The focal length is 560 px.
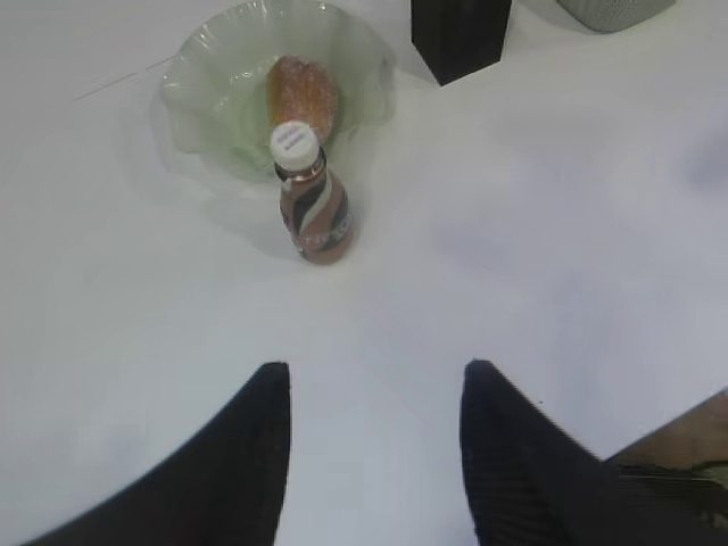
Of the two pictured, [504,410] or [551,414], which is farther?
[551,414]

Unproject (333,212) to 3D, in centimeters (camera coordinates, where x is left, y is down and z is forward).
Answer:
(2.5, -3.4, 44.9)

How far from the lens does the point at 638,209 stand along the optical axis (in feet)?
1.708

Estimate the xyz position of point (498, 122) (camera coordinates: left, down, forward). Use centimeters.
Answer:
(-13.7, -13.4, 57.1)

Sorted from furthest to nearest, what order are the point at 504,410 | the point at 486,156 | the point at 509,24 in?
the point at 509,24 > the point at 486,156 > the point at 504,410

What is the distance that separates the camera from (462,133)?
0.569 meters

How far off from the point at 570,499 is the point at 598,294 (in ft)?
1.506

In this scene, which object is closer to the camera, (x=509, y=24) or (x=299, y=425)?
(x=299, y=425)

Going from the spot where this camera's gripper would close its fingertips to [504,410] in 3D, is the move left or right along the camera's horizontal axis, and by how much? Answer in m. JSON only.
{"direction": "right", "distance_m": 0.021}

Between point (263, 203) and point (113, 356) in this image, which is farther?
point (263, 203)

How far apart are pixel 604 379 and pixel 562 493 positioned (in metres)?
0.434

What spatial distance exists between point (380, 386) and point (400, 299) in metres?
0.079

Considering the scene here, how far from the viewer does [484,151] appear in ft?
1.832

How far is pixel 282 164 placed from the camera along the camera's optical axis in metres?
0.397

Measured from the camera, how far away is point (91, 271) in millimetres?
543

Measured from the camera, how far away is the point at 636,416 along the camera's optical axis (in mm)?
448

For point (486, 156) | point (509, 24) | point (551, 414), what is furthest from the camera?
point (509, 24)

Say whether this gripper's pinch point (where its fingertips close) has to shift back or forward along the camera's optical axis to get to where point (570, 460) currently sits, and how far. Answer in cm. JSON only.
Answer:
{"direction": "back", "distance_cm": 4.1}

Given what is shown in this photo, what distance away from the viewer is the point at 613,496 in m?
0.070

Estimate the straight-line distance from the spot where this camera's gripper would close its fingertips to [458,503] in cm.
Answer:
35.9

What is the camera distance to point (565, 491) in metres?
0.071

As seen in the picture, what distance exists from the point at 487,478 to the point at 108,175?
580 mm

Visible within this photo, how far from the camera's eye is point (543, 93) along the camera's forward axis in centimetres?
58.1

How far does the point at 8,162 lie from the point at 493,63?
0.528 metres

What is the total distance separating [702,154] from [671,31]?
0.154 metres

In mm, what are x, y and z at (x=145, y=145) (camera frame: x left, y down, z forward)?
(233, -116, 598)

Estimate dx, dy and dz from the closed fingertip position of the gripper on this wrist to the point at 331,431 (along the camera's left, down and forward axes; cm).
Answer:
(2.9, 11.5, 34.4)
